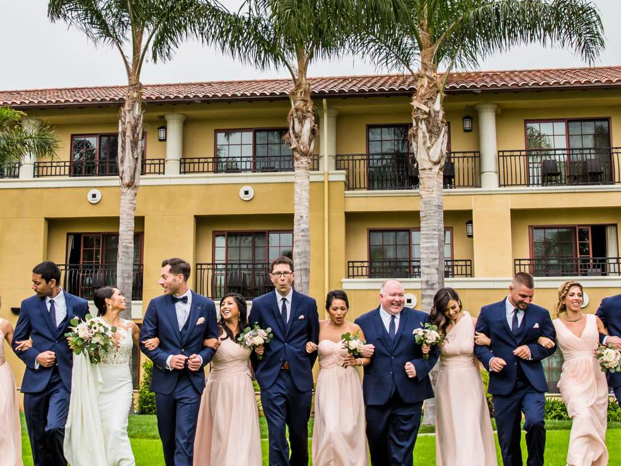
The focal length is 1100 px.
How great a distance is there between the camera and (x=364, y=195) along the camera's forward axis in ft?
101

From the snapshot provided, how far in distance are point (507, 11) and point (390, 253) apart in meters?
10.1

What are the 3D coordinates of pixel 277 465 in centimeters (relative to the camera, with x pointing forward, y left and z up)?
(981, 30, -200)

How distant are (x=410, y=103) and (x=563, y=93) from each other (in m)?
4.12

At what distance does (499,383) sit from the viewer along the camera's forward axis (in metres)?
10.4

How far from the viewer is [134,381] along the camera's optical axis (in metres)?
10.6

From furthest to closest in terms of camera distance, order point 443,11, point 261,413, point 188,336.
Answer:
1. point 443,11
2. point 261,413
3. point 188,336

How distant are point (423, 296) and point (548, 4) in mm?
6834

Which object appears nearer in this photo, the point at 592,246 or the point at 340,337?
the point at 340,337

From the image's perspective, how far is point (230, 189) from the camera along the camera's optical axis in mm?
30581

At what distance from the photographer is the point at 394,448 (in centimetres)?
1016

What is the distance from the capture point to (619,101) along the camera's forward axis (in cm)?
3133

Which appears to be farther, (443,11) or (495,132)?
(495,132)

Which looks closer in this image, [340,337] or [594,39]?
[340,337]

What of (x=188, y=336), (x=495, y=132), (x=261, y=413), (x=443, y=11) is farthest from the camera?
(x=495, y=132)

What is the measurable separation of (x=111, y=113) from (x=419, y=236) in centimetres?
951

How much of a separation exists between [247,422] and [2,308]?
22537 millimetres

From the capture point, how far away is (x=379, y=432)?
10275 mm

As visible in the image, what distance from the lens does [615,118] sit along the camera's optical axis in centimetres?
3162

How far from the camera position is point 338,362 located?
1047 centimetres

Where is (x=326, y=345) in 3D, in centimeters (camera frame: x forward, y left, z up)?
(1048, -13, -104)

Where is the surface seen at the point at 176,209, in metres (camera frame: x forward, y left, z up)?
(30.59, 3.72, 0.66)

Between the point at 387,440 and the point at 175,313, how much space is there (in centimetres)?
223
